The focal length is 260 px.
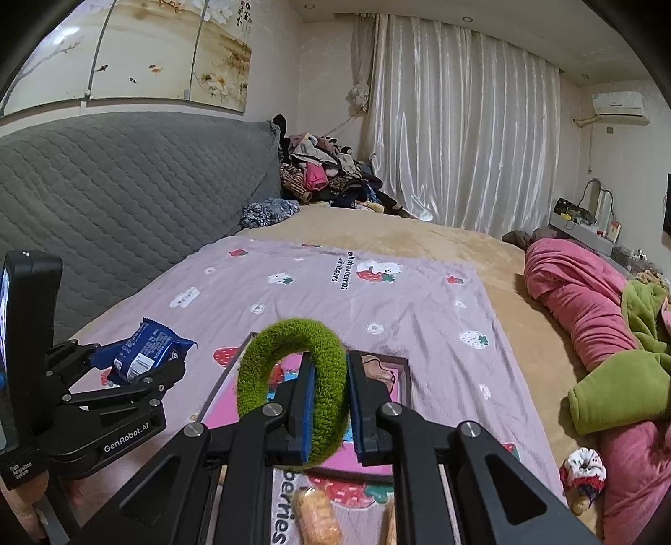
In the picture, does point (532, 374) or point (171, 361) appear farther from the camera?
point (532, 374)

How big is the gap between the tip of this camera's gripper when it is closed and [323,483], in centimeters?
26.0

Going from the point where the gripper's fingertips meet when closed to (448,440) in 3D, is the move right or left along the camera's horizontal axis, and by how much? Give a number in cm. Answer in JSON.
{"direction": "right", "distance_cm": 3.3}

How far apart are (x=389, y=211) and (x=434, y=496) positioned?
2.23 meters

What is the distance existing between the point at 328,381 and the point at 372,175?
2.27m

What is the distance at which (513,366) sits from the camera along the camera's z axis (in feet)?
1.47

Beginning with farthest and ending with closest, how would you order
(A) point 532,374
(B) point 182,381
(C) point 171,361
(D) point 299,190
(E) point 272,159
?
(D) point 299,190 > (E) point 272,159 > (A) point 532,374 > (B) point 182,381 > (C) point 171,361

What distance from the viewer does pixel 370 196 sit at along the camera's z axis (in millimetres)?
1940

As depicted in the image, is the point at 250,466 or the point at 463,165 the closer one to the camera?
the point at 250,466

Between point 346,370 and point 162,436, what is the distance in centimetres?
37.0

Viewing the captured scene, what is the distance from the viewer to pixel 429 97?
1793 mm

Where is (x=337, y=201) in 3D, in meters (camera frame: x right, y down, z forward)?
(0.034, -0.651, 1.759)

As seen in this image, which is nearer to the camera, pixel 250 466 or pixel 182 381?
pixel 250 466

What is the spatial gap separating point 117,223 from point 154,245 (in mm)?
176

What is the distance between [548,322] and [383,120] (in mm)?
2280

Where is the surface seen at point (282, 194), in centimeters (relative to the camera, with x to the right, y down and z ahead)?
(-35.1, -69.1, 169.3)

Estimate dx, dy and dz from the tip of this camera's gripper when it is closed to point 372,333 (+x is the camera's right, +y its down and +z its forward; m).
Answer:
(0.082, 0.049, 0.406)

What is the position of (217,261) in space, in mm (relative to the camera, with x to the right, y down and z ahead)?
(-375, -104, 778)

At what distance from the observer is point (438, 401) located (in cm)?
39.0

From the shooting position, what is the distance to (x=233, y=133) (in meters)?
1.11

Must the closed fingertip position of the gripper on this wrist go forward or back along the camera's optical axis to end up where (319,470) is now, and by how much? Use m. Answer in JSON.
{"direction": "forward", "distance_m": 0.146}

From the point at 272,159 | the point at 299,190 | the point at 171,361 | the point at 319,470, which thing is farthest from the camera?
the point at 299,190

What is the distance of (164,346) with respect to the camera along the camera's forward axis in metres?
0.17

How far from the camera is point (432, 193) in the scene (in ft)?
7.31

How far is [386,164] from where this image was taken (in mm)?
2219

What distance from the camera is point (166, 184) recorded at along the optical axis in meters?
0.73

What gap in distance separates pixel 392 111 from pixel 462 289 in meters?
2.10
